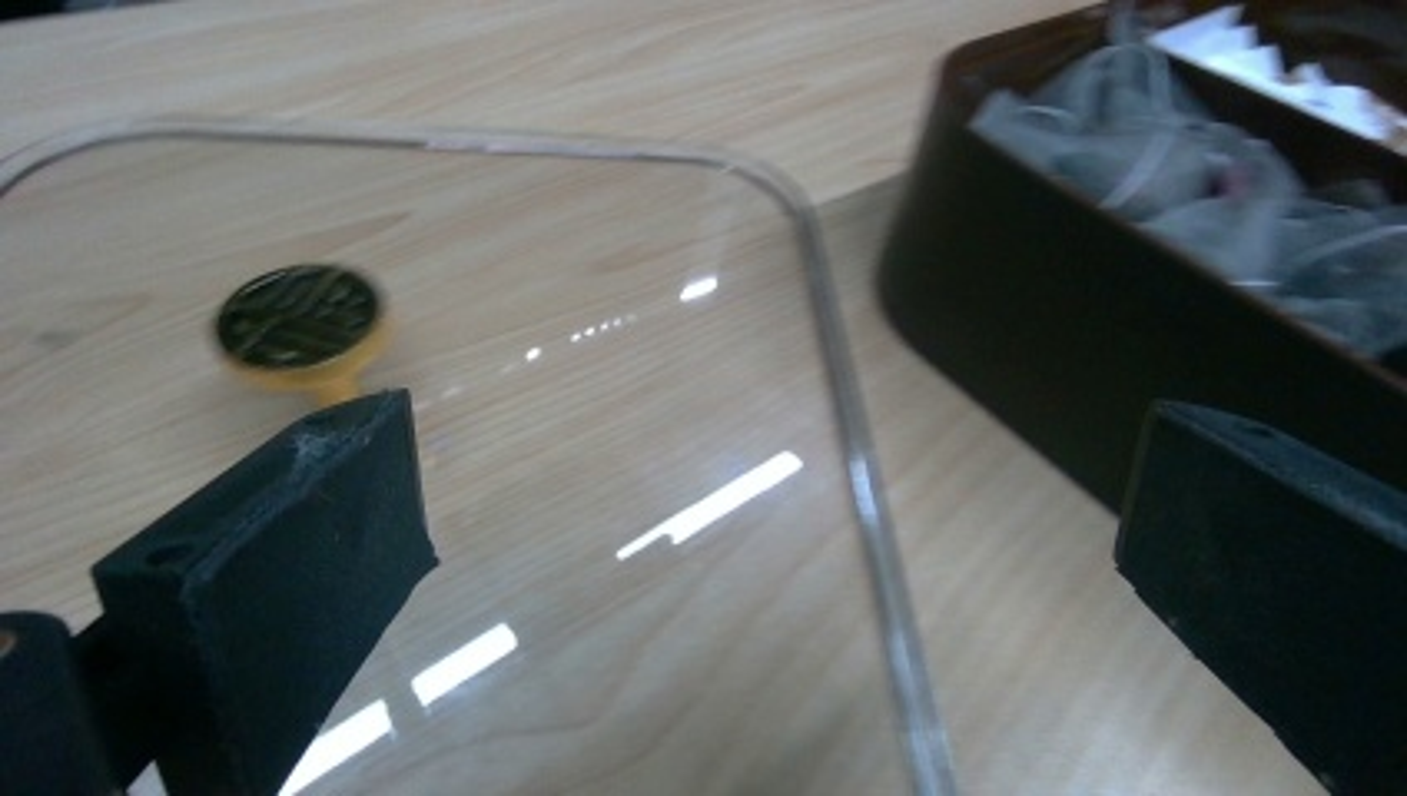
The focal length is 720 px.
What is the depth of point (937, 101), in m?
0.175
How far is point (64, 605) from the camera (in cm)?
13.7
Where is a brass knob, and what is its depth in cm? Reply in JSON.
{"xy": [300, 323], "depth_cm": 14.6}
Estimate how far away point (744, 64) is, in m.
0.315
